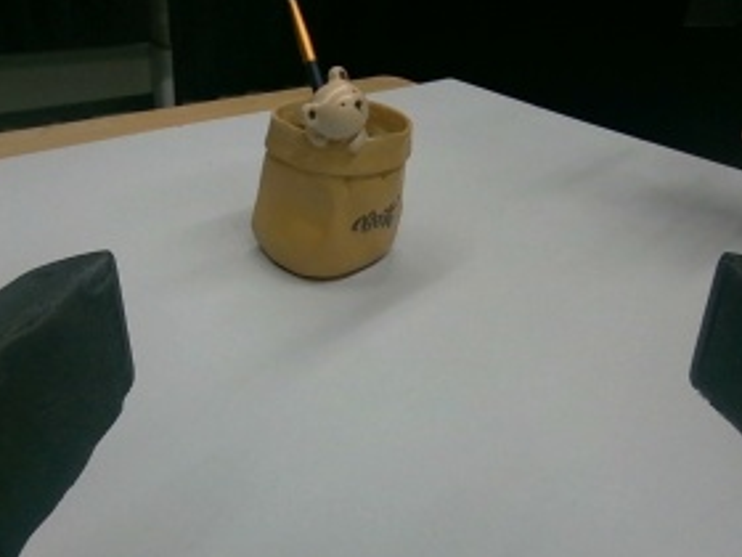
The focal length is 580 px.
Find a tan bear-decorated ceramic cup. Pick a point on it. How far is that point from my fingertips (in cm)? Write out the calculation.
Where the fingertips would meet: pixel (422, 304), depth ≈ 11.2 cm
Tan bear-decorated ceramic cup: pixel (327, 221), depth ≈ 29.4 cm
Forward = object depth - fingertip depth = 29.4 - 11.2 = 18.2 cm
Right of the fingertips ≈ -3.2 cm
Down from the fingertips ≈ -3.9 cm
Distance = sqrt(forward^2 + right^2 + down^2) = sqrt(18.2^2 + (-3.2)^2 + (-3.9)^2) = 18.9 cm
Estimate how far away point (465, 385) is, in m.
0.258
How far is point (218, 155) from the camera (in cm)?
44.5
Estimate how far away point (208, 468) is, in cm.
20.2
